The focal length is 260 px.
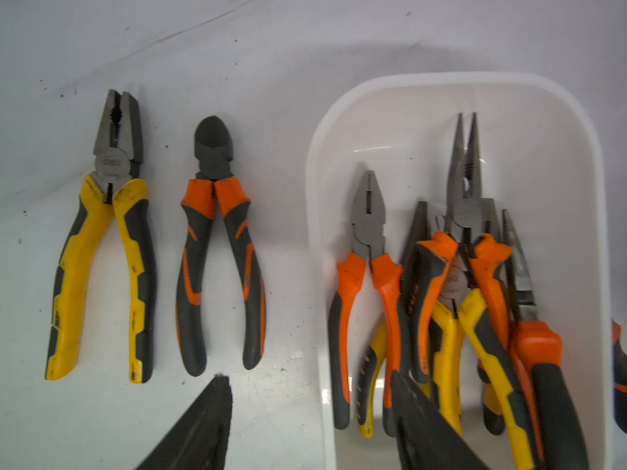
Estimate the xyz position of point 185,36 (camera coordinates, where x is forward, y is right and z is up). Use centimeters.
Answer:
(17.3, -8.6, 12.4)

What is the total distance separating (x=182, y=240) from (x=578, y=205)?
0.801 ft

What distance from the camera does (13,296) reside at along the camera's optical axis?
0.543 feet

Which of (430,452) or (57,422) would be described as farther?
(57,422)

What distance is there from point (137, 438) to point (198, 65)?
9.63 inches

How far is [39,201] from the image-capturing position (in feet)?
0.543

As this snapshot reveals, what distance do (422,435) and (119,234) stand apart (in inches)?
7.70

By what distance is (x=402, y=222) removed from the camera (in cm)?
19.6

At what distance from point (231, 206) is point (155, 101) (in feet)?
0.281

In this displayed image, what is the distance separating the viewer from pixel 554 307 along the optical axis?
0.173 metres

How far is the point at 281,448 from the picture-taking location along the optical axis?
19.2 centimetres

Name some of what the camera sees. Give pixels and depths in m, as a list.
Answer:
- orange-handled cutter (196, 244): 0.164 m

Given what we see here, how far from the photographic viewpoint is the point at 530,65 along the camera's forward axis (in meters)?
0.205

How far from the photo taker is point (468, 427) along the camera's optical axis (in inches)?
8.30

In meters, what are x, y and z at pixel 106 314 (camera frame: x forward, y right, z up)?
(0.174, -0.141, -0.051)

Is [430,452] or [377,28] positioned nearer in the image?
[430,452]

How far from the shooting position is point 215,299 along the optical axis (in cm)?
18.2

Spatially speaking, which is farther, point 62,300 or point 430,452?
point 62,300
